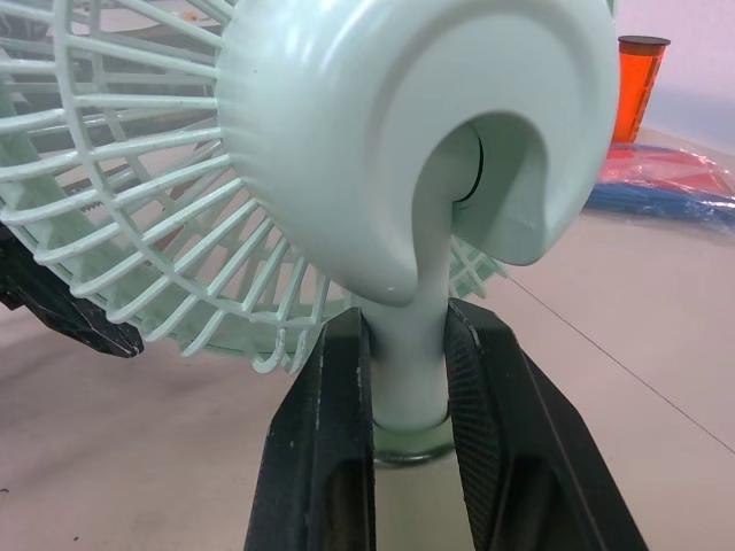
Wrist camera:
(1) Which of the point at (x=142, y=463) and the point at (x=587, y=93) is the camera farther from?
Solution: the point at (x=142, y=463)
(2) Give an estimate of the distance between the point at (x=645, y=412) and the point at (x=142, y=463). [cm] Round it.
Solution: 24 cm
(3) Give me the depth of the point at (x=561, y=176). [cm] Round it.
Solution: 6 cm
(4) the depth at the point at (x=66, y=220), in cm? Round it.
Solution: 8 cm
(5) How far is the point at (x=425, y=223) from where the picture was taken, in cm? Round it.
Solution: 7 cm
(6) What's the 3D distance the point at (x=561, y=176) to the point at (x=425, y=223), in cm? Round it.
Solution: 2 cm
(7) What depth would a depth sensor at the camera report for the point at (x=276, y=307), in cm? Round it.
Solution: 9 cm
